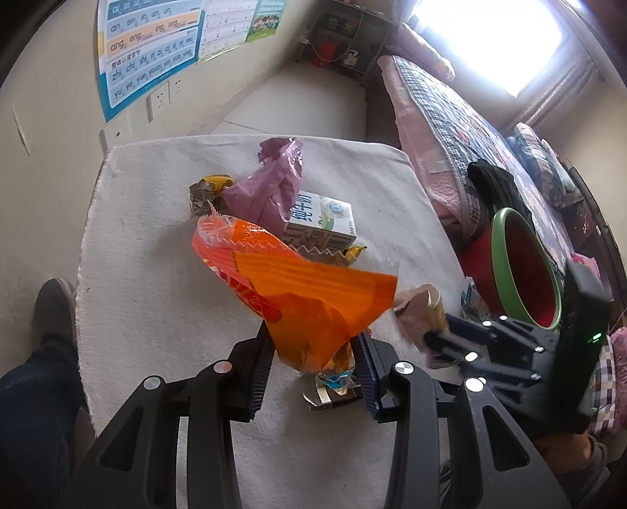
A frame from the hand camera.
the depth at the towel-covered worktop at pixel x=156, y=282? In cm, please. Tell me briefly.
Close to 19.9 cm.

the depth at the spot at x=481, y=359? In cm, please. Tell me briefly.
Close to 13.9 cm.

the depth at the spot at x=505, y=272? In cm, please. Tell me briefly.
Close to 27.1 cm.

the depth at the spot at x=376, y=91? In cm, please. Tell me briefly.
Close to 132.8 cm.

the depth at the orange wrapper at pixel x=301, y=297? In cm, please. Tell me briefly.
Close to 8.3 cm.

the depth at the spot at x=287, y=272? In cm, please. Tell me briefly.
Close to 8.5 cm.

